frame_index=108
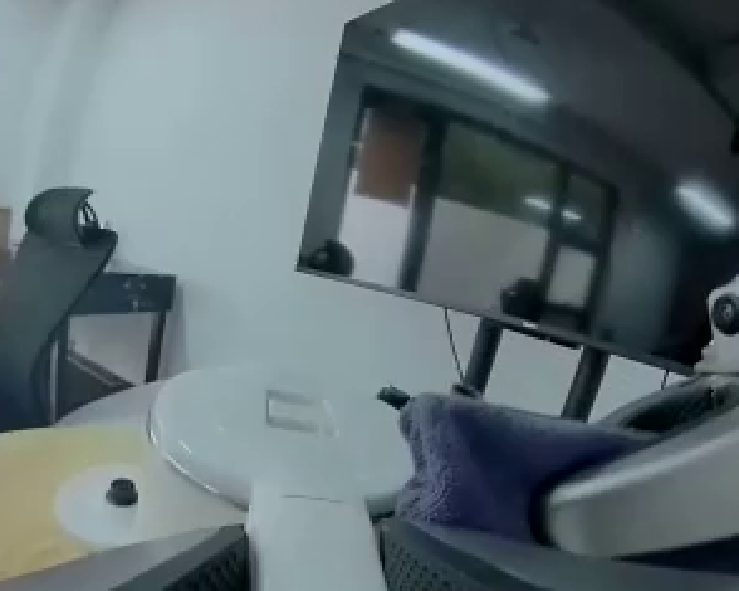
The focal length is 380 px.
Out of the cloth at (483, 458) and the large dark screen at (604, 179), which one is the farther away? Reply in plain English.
Looks like the large dark screen.
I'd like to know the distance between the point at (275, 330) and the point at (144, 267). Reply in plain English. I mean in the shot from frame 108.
About 0.71 metres, straight-line.
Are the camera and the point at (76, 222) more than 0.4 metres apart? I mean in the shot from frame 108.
yes
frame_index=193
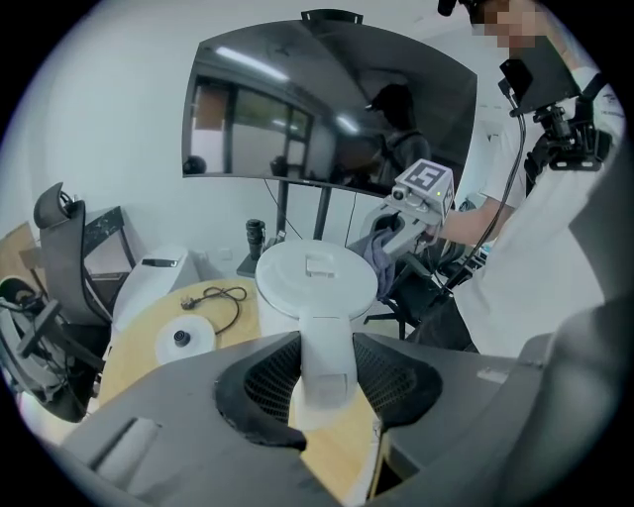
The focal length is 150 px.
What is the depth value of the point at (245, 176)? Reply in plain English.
Its depth is about 0.52 metres.
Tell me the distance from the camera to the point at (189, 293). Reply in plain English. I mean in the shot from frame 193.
About 0.33 metres from the camera.
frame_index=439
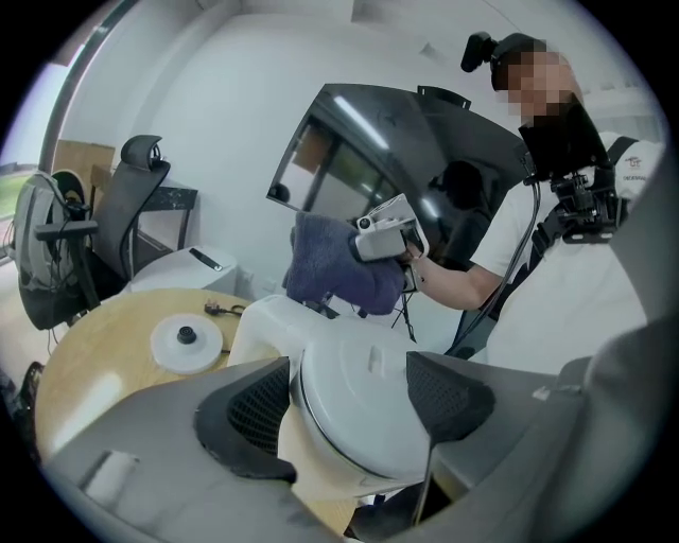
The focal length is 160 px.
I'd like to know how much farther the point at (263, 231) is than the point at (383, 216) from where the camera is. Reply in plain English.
The gap is 0.73 metres.
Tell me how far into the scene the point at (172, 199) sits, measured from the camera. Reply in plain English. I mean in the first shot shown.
The depth is 1.38 metres.
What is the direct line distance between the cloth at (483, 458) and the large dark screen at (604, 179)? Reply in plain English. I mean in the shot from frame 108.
Roughly 0.55 metres.
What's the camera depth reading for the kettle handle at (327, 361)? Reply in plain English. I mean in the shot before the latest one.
About 0.09 metres.
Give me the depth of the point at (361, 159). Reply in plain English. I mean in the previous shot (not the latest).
Roughly 0.47 metres from the viewpoint.
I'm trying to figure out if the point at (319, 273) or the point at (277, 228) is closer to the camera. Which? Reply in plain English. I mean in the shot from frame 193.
The point at (319, 273) is in front.
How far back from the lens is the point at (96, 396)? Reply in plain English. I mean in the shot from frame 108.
Close to 1.25 metres.
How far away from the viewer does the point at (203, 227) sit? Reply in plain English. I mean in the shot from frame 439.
I'd say 0.92 metres.
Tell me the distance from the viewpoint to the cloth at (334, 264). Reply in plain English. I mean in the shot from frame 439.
Approximately 0.12 metres.
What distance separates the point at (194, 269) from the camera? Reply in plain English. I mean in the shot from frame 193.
0.85 metres from the camera.
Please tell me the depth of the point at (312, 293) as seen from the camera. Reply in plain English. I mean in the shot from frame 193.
It's roughly 0.12 metres from the lens.
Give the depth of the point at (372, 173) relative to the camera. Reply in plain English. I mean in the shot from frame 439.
Roughly 0.54 metres from the viewpoint.
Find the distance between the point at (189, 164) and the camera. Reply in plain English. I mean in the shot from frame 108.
That's 1.35 metres.
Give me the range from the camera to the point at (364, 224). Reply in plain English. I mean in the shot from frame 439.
Depth: 0.23 metres.
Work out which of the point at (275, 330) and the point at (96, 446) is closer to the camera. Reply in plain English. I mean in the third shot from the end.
The point at (96, 446) is closest.
